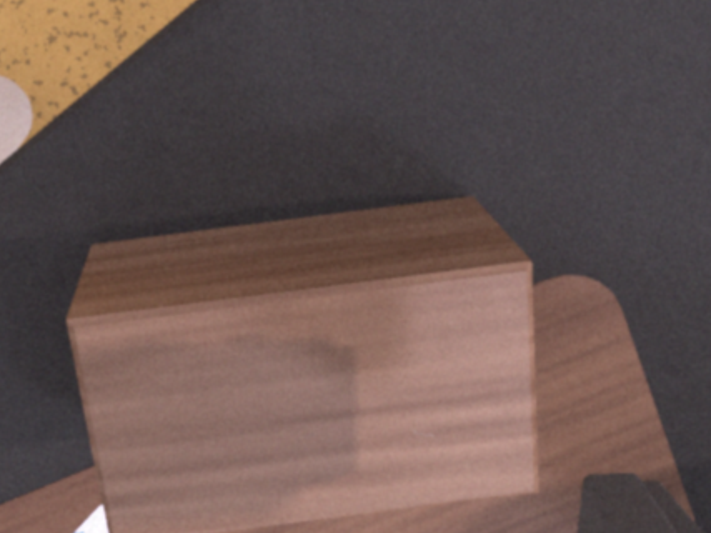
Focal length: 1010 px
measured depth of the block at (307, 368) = 166 millimeters
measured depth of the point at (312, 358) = 165 millimeters
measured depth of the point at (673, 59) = 199 millimeters
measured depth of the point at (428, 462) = 175 millimeters
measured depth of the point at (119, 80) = 186 millimeters
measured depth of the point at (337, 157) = 196 millimeters
